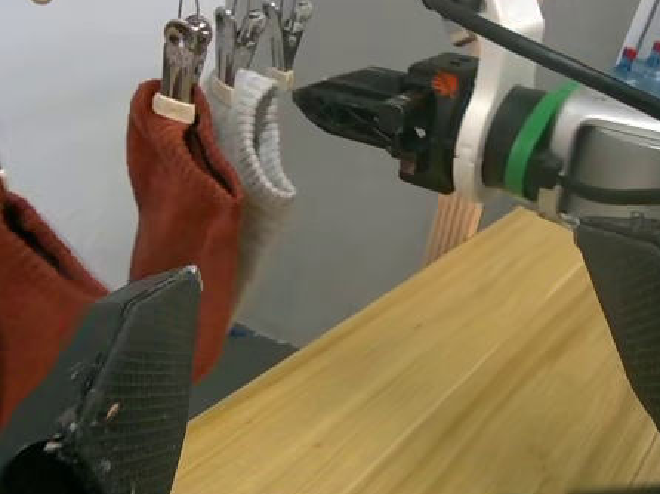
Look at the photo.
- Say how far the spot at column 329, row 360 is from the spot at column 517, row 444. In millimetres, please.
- About 138 millimetres.
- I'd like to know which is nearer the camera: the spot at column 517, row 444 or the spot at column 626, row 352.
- The spot at column 626, row 352.
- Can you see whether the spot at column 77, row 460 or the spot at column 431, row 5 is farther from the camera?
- The spot at column 431, row 5.
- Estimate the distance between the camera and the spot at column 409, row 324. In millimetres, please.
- About 463 millimetres.
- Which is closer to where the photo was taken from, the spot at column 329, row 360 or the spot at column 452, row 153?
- The spot at column 452, row 153.
